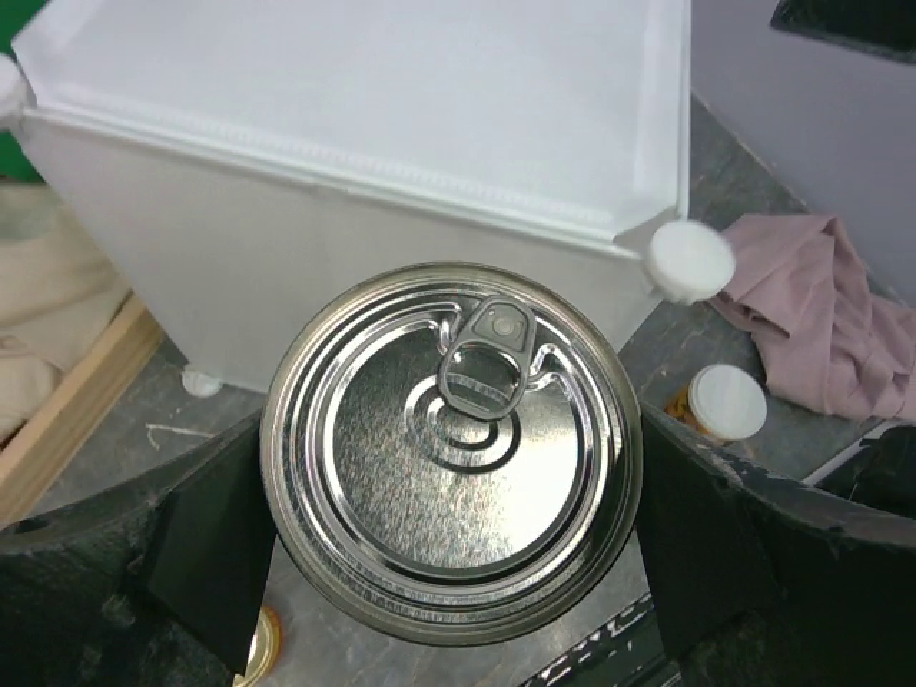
The width of the silver can is 3.2 inches.
